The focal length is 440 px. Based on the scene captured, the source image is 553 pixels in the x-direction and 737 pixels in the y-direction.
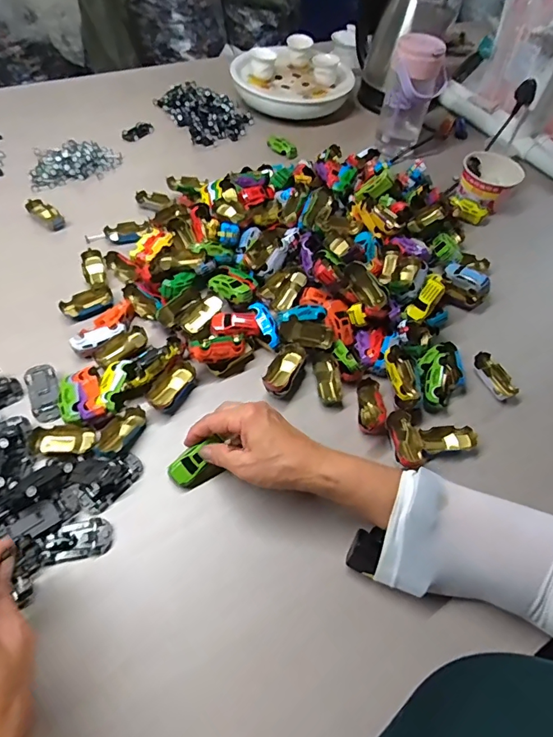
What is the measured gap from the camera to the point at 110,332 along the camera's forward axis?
52.2cm

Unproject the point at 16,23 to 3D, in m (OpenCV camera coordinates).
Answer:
(-1.025, -1.363, 1.714)

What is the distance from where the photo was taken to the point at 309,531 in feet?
1.380

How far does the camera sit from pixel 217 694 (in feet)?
1.170

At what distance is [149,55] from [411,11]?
160.7 centimetres

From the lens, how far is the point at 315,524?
1.392 feet

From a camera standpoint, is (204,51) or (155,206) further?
(204,51)

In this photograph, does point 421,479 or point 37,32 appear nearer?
point 421,479

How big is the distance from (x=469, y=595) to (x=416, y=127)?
2.538ft

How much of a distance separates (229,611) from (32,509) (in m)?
0.205

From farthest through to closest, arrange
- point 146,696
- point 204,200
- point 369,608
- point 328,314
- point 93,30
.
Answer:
point 93,30, point 204,200, point 328,314, point 369,608, point 146,696

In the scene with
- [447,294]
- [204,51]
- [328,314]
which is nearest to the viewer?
[328,314]

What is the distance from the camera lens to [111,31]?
64.95 inches

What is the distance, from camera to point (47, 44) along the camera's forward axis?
1753mm

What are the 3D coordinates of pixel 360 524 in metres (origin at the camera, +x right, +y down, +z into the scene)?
(0.081, 0.149, 0.424)

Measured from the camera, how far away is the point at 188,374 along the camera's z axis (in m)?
0.520

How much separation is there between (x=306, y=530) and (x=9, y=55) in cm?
215.5

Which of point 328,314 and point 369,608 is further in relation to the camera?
point 328,314

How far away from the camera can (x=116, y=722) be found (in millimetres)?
334

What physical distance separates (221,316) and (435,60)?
0.563 meters

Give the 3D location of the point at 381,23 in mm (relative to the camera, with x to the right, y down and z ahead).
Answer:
(211, -695, 860)

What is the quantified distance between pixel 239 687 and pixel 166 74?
1.046 m

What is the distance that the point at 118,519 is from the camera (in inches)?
16.88
